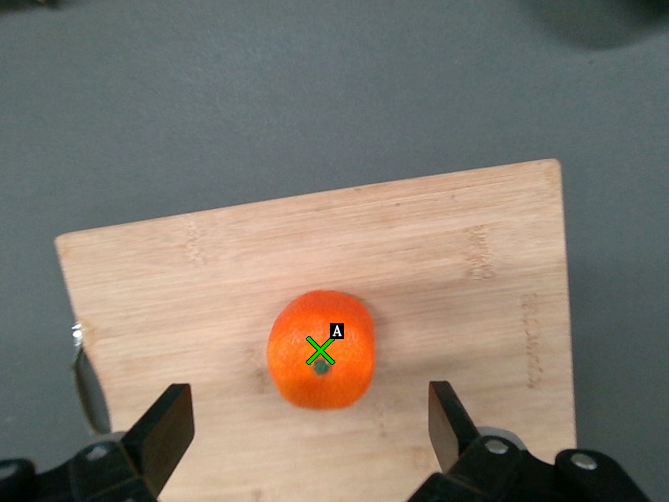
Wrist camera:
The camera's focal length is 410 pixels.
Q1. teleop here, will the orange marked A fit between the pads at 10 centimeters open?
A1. yes

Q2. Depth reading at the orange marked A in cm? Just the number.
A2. 21.9

